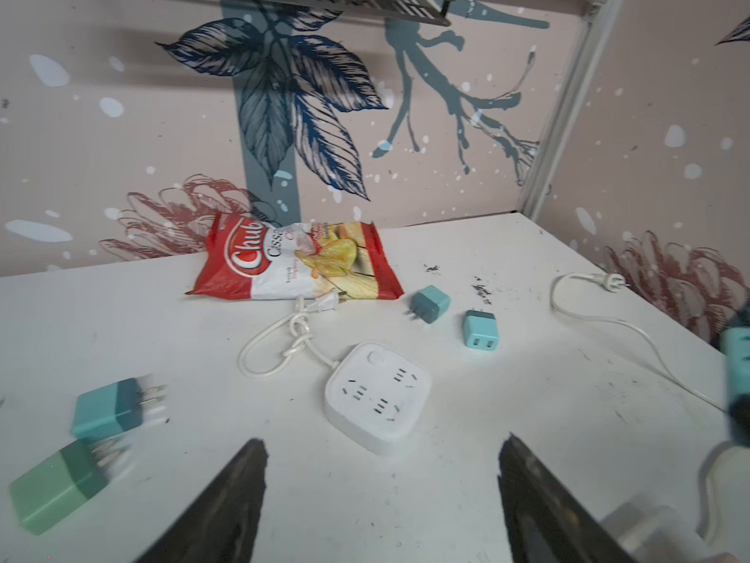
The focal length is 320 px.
In the camera image, does the teal plug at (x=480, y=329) fail to be on the gripper's right? Answer: No
Swiping the teal plug toward the gripper: right or left, from the camera's view? Answer: Left
